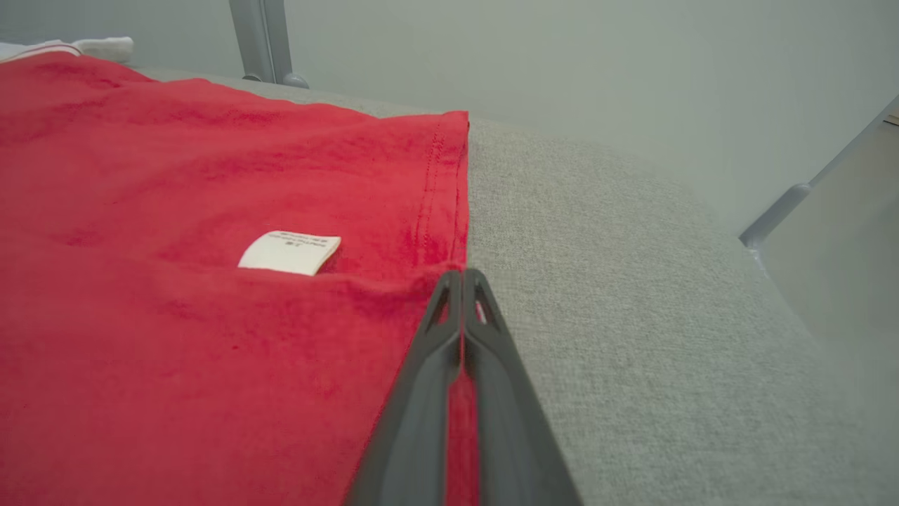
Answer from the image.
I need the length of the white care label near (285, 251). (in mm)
31 millimeters

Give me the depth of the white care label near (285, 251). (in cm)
13.3 centimeters

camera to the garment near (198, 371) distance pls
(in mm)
103 millimeters

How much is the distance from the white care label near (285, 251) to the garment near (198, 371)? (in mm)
49 millimeters

